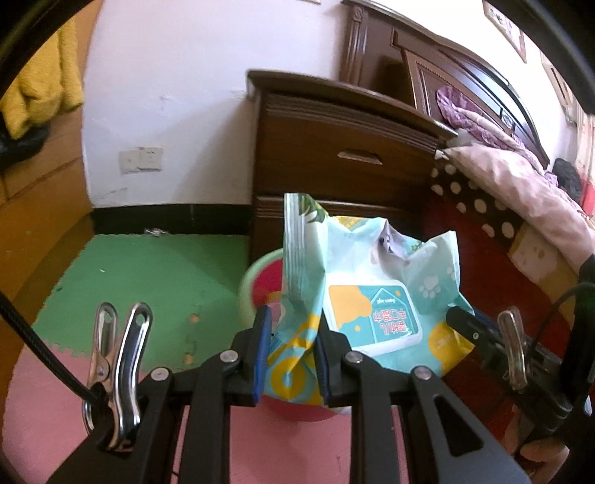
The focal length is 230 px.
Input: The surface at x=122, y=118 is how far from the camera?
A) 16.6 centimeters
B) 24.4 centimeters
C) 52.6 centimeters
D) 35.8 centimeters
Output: C)
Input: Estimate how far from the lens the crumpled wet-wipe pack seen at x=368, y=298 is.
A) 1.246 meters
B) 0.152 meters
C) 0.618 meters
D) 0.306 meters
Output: B)
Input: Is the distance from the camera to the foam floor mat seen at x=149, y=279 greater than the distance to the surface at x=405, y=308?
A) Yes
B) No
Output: A)
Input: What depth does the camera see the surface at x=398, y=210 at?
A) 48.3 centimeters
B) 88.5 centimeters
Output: A)
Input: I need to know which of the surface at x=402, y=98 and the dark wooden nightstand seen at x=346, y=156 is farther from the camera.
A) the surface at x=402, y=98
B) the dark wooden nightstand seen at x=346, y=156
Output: A)
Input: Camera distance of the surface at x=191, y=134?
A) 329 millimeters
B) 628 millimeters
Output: B)
